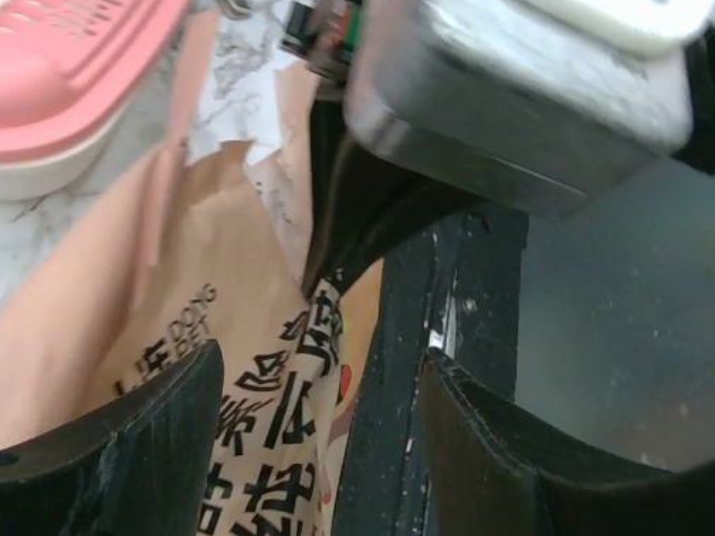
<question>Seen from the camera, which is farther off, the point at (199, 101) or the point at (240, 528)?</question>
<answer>the point at (199, 101)</answer>
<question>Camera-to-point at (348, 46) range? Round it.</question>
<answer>around 0.13 m</answer>
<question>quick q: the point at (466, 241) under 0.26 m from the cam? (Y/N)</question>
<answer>N</answer>
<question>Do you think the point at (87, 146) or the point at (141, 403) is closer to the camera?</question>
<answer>the point at (141, 403)</answer>
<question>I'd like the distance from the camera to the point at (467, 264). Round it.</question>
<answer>around 0.45 m</answer>
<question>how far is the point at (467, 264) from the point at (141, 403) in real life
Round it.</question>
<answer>around 0.37 m</answer>
